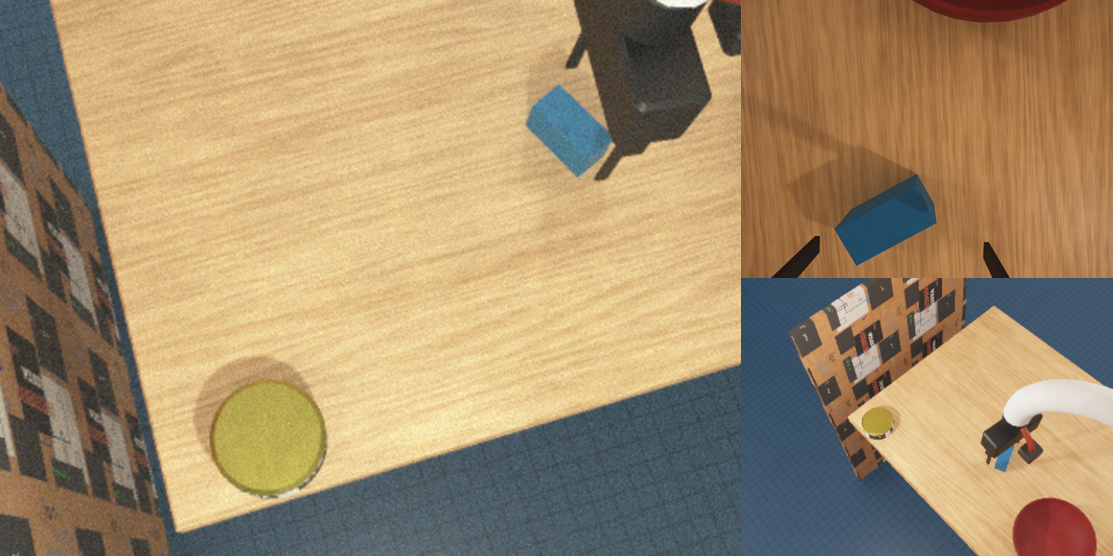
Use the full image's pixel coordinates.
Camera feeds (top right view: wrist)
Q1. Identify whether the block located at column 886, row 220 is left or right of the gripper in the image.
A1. left

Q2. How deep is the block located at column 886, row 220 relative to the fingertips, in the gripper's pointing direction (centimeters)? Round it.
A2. roughly 3 centimeters

